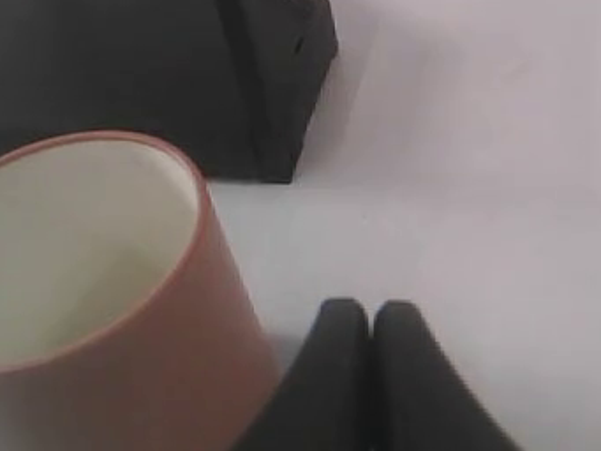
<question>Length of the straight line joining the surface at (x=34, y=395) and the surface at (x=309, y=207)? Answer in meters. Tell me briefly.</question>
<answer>About 0.167 meters, straight-line.</answer>
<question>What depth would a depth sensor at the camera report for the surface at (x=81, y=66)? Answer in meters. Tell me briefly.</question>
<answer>Roughly 0.442 meters.</answer>
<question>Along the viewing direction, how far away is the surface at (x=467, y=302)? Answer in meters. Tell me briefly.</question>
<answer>Roughly 0.310 meters from the viewpoint.</answer>
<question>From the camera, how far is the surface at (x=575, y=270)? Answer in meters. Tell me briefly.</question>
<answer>Looks like 0.312 meters.</answer>
